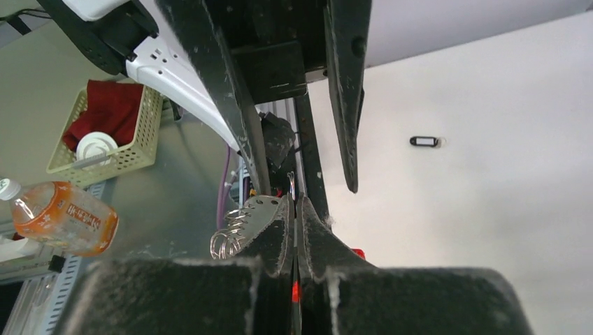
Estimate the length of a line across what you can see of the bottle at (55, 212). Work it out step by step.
Actual size ≈ 10.6 cm
Endpoints: (44, 243), (66, 182)
Apparent size = sqrt((66 - 44)^2 + (243 - 182)^2) = 65 px
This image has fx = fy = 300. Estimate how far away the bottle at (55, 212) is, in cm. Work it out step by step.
Distance = focal length * actual size / apparent size = 300 * 10.6 / 65 = 48.9 cm
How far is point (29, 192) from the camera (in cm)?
48.5
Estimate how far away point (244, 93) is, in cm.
16.5
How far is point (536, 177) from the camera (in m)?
0.471
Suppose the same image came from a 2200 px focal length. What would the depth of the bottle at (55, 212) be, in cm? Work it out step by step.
Distance = focal length * actual size / apparent size = 2200 * 10.6 / 65 = 358.8 cm
